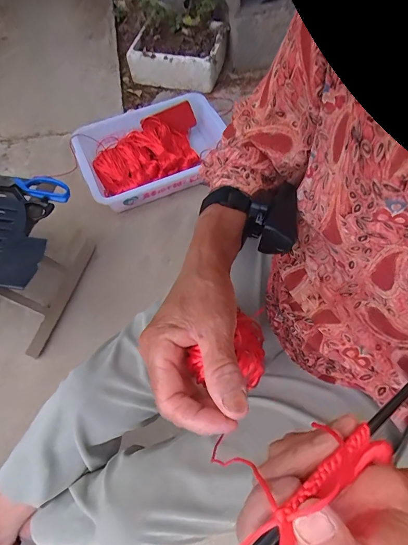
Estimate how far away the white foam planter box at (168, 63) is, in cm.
119.5
